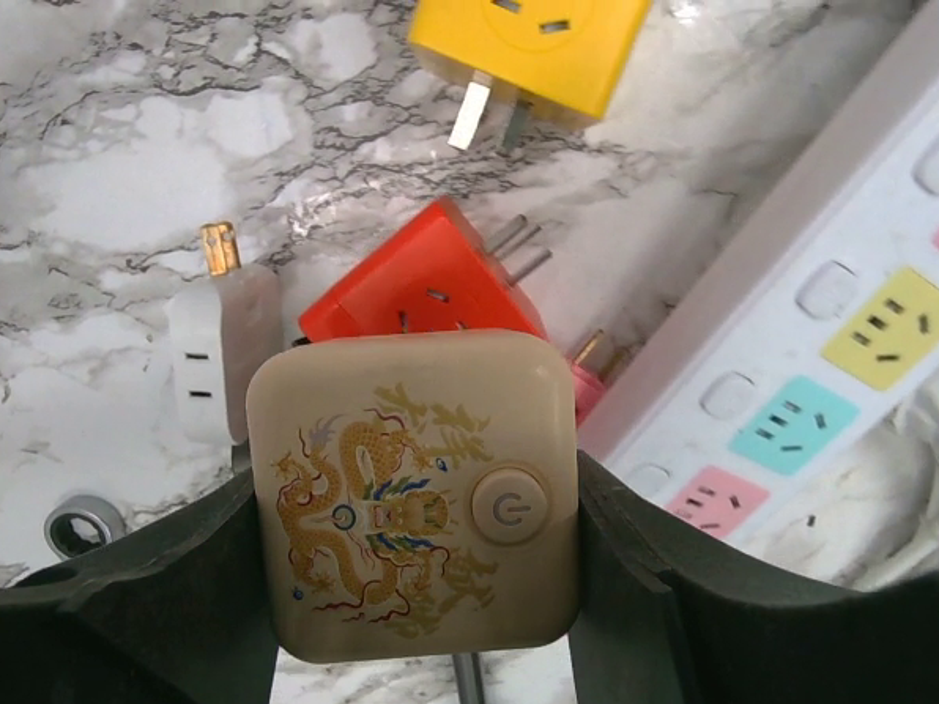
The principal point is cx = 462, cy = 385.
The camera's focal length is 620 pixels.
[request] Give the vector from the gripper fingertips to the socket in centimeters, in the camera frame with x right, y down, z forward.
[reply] [11.8, -4.0, 3.3]
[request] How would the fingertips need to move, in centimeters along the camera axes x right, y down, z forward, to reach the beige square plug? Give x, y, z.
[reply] [-0.2, -0.4, -4.6]
